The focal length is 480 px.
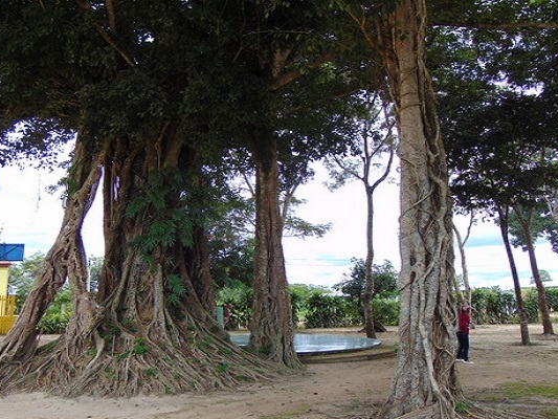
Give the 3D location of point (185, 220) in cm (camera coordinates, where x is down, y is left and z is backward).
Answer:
(19, 163, -846)

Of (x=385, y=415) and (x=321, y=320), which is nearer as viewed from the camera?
(x=385, y=415)

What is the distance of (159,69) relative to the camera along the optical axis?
800cm

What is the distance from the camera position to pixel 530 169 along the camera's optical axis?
41.4ft

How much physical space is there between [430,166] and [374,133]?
33.4ft

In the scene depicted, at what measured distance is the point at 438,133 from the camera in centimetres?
568

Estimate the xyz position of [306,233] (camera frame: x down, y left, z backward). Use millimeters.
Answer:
(1086, -1252, -22304)

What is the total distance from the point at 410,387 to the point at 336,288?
17.4 m

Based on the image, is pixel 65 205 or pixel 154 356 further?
pixel 65 205

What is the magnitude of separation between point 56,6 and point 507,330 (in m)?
19.1

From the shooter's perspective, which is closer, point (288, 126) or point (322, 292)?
point (288, 126)

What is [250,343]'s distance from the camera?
9.34 meters

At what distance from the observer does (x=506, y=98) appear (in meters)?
11.5

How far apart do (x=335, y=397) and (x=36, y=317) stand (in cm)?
491

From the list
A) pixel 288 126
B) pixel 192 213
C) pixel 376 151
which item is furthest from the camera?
pixel 376 151

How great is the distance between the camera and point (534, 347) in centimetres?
1236

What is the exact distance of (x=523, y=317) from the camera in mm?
12966

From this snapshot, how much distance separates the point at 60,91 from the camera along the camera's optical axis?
856 centimetres

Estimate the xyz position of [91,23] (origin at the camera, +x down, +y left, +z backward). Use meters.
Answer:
(-2.83, 2.86, -7.36)

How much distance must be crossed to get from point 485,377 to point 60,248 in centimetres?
730

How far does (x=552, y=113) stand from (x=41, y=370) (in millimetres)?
11277

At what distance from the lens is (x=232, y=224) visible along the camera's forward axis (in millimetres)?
18818

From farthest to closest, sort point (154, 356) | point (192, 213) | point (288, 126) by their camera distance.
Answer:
1. point (288, 126)
2. point (192, 213)
3. point (154, 356)
